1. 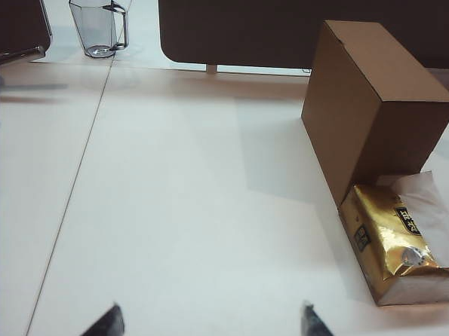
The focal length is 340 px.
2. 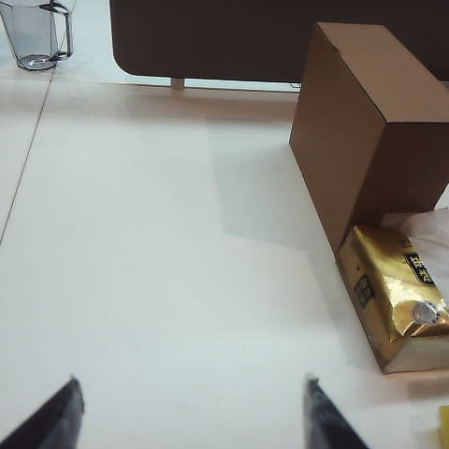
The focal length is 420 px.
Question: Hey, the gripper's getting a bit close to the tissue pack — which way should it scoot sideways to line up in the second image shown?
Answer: right

